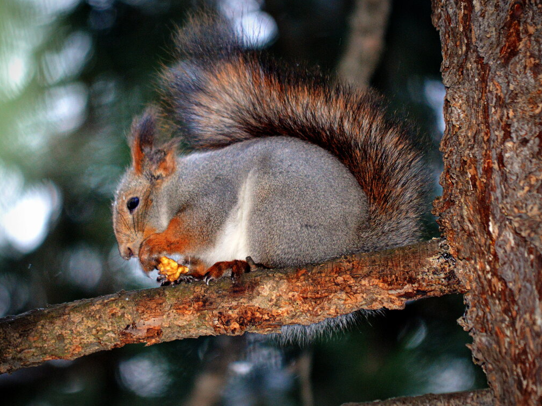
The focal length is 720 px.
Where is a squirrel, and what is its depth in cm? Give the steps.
Location: (262, 166)
Endpoints: (132, 159), (423, 174)
Span in pixels = sqrt((423 - 132)**2 + (174 - 159)**2) = 291 px
Physical span ~ 18.0 cm
Depth = focal length * physical span / span in pixels = 720 * 18.0 / 291 = 44.5 cm
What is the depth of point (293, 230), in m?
0.418
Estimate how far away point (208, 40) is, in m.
0.458
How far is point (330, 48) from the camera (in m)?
0.565
